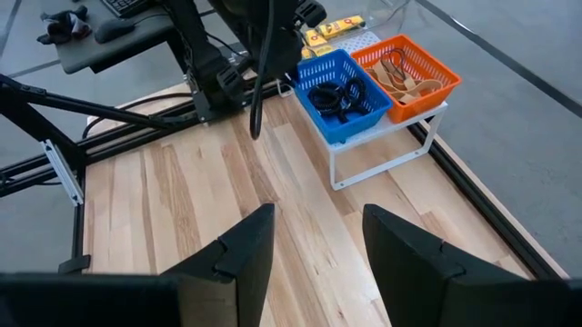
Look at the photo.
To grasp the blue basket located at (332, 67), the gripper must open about twelve centimetres.
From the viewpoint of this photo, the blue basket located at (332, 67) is fifty-two centimetres away.
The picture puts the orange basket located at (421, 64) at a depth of fifty-one centimetres.
